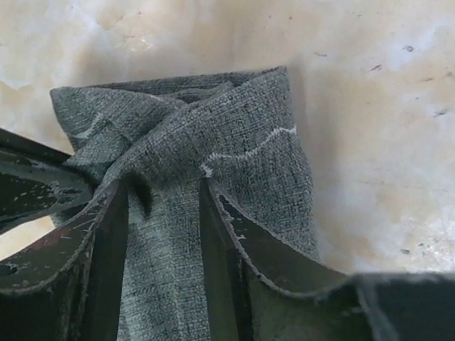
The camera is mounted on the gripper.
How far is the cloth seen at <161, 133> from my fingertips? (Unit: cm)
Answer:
Close to 2.0 centimeters.
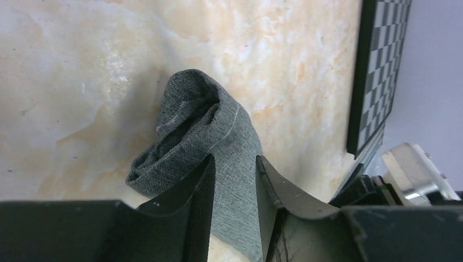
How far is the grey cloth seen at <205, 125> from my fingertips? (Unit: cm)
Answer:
Close to 3.4 centimeters.
